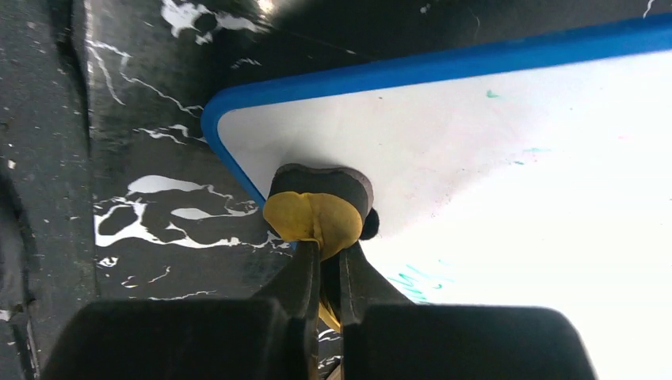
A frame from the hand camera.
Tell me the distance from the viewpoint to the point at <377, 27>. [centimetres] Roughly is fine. 12 centimeters.
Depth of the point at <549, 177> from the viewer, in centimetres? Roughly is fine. That's 10 centimeters.
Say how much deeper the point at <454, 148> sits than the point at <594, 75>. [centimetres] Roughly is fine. Approximately 3 centimeters.
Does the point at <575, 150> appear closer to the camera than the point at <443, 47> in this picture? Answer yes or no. yes
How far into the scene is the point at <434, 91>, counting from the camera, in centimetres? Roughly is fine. About 9 centimeters from the camera.
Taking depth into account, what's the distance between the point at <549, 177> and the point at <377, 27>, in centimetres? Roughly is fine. approx 8 centimeters
